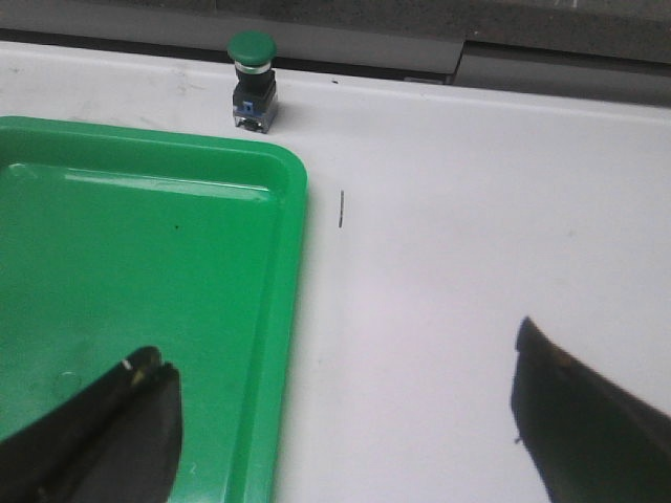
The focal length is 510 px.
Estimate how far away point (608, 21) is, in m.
0.441
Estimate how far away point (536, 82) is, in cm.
51.9
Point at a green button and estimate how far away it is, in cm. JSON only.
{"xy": [253, 80], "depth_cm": 41.7}
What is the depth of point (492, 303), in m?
0.377
